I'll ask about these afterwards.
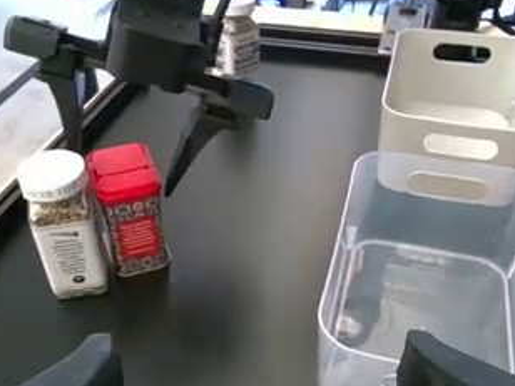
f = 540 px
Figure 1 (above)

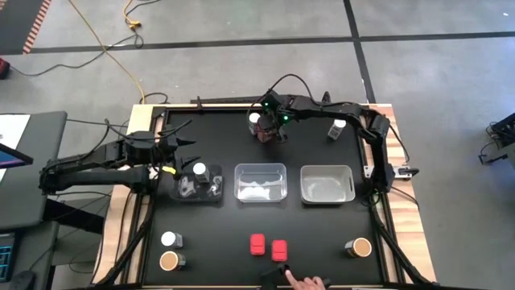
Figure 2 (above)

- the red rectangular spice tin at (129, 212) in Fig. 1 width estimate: 4 cm.
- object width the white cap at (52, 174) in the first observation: 4 cm.
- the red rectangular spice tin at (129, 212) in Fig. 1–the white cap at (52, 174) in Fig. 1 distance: 7 cm.
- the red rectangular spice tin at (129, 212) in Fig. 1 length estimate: 10 cm.
